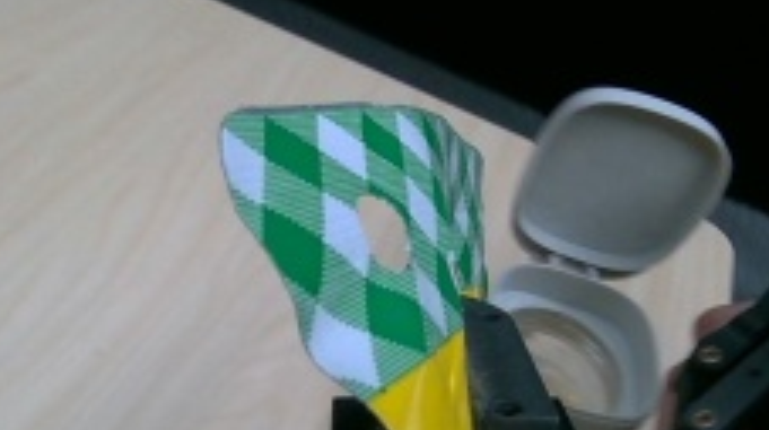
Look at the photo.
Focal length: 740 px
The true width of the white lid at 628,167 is 7.6 centimeters.
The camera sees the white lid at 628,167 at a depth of 29.6 centimeters.
